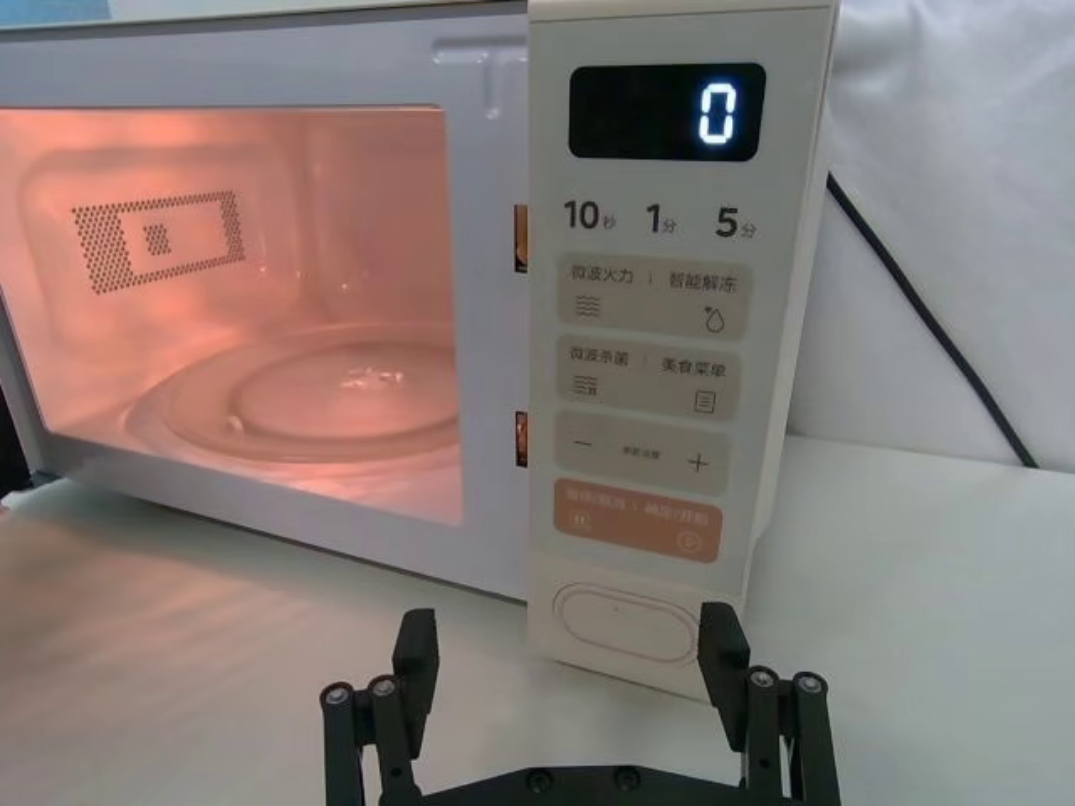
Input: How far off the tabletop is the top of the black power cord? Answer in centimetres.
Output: 17.2
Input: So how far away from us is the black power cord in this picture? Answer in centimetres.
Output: 45.1
